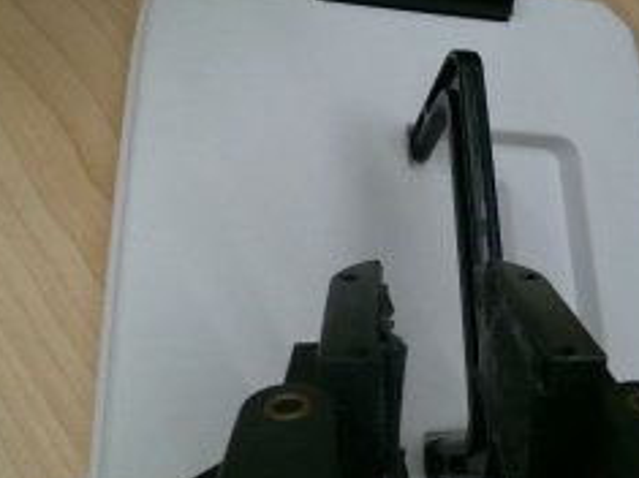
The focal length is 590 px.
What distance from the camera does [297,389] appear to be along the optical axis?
0.243 feet

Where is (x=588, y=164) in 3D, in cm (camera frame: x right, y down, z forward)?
(9.1, -2.5, 19.2)

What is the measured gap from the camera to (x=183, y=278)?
0.163 meters

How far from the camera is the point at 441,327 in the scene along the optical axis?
0.546 ft

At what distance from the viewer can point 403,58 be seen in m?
0.196

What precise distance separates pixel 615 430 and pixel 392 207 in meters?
0.119

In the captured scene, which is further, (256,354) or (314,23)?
(314,23)

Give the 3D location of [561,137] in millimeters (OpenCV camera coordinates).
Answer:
(82, -35, 194)

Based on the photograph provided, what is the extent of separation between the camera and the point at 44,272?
0.188m

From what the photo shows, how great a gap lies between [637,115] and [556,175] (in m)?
0.040

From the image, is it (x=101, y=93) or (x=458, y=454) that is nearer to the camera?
(x=458, y=454)

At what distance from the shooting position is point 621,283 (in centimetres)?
17.8

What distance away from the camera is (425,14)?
0.663ft

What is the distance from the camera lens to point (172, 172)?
0.173 m

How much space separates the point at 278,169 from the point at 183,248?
0.036m

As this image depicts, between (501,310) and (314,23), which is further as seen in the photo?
(314,23)

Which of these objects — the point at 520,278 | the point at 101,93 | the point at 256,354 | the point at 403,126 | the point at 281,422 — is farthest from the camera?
the point at 101,93

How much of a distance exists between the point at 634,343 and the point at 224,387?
4.85 inches

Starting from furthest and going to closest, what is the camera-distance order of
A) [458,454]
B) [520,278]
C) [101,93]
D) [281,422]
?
1. [101,93]
2. [458,454]
3. [520,278]
4. [281,422]

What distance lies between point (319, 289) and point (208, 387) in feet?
0.129

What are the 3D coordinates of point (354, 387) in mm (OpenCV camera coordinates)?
(5, 19, 74)

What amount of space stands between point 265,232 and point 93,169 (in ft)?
0.222

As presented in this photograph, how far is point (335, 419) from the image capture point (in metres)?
0.068
